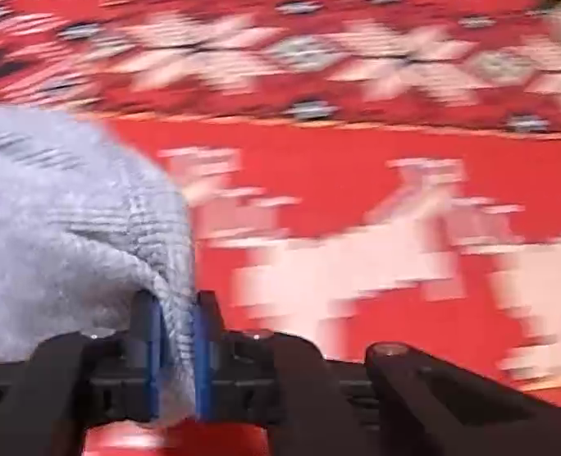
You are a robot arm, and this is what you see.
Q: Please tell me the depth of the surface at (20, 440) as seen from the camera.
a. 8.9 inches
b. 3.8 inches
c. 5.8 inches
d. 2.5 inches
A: d.
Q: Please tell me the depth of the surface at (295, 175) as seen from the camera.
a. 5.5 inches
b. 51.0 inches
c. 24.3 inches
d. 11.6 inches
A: d.
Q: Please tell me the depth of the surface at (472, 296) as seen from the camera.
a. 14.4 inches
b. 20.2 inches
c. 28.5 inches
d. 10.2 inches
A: d.
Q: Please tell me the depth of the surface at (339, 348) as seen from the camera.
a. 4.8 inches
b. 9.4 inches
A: b.
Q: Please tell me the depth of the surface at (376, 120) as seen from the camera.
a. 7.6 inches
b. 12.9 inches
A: b.
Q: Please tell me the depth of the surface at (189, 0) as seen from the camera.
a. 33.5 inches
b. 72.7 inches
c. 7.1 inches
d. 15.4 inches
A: d.
